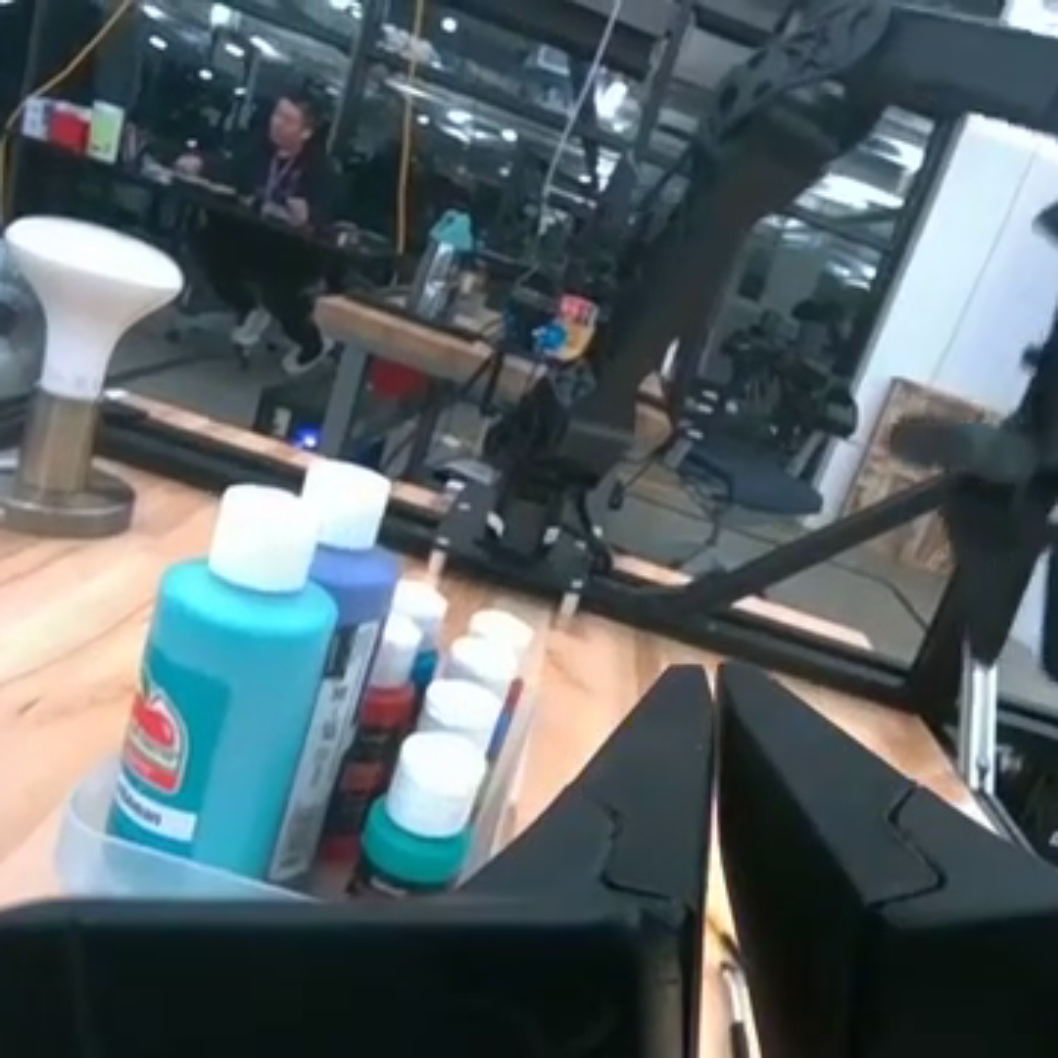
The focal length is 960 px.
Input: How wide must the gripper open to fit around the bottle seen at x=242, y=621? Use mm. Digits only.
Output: 49
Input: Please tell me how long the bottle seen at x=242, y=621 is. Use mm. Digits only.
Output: 111
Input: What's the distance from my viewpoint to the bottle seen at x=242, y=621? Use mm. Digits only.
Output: 261
